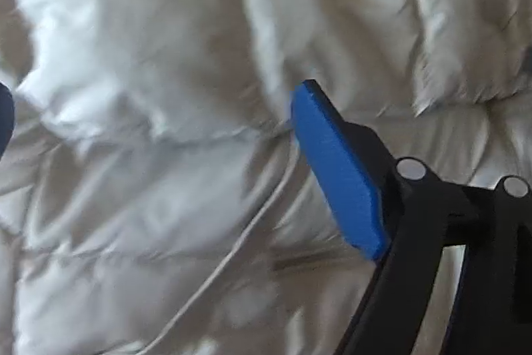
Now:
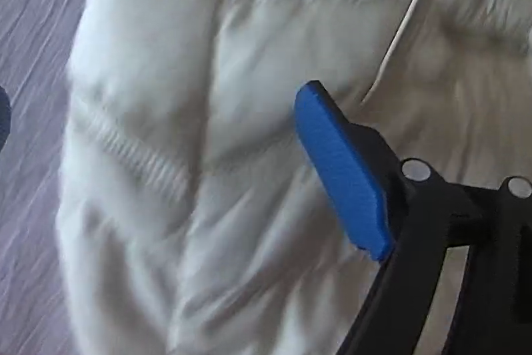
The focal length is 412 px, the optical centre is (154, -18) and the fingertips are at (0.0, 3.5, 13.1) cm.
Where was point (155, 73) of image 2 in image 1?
out of view
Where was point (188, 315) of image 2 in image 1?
out of view
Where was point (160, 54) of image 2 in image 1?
out of view
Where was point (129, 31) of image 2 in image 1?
out of view
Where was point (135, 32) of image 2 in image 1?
out of view
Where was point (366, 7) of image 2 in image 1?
[162, 269]
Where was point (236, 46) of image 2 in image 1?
[31, 295]
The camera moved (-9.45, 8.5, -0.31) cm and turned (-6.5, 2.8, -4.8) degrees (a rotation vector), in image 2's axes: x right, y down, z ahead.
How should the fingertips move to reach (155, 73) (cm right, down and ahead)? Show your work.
In image 1: out of view, so can't triangulate
Depth by eye ≈ 13.8 cm
Right of the camera = (x − centre x) × depth ÷ focal length = (155 − 154) × 13.8 ÷ 412 = 0.0 cm
Down from the camera = (y − centre y) × depth ÷ focal length = (73 − (-18)) × 13.8 ÷ 412 = 3.0 cm
From the fingertips = (right, down, depth) − fingertips = (0.0, 3.0, 13.8) − (0.0, 3.5, 13.1) = (0.0, -0.5, 0.7) cm
Between the fingers? maybe
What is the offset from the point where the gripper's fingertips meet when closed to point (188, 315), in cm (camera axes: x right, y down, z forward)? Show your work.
In image 1: out of view, so can't triangulate
Depth by eye ≈ 10.2 cm
Right of the camera ≈ 1.1 cm
Down from the camera ≈ 10.9 cm
From the fingertips = (right, down, depth) − fingertips = (1.1, 10.9, 10.2) − (0.0, 3.5, 13.1) = (1.1, 7.4, -2.9) cm
Between the fingers? no
